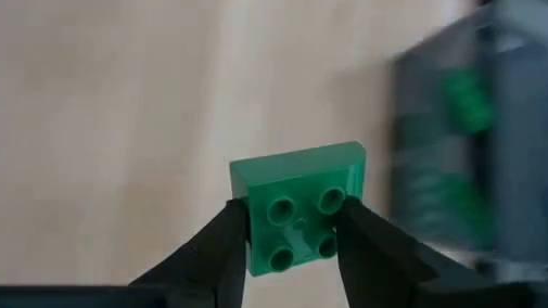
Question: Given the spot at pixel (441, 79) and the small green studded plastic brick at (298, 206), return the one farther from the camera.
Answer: The spot at pixel (441, 79).

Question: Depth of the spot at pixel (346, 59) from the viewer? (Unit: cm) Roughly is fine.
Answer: 31 centimetres.

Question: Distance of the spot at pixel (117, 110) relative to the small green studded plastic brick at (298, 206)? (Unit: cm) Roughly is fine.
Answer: 16 centimetres.

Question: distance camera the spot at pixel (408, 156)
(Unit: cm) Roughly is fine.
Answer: 30 centimetres.

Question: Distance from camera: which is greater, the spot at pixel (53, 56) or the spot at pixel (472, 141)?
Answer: The spot at pixel (472, 141).

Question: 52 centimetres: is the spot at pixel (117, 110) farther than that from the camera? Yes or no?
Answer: No.

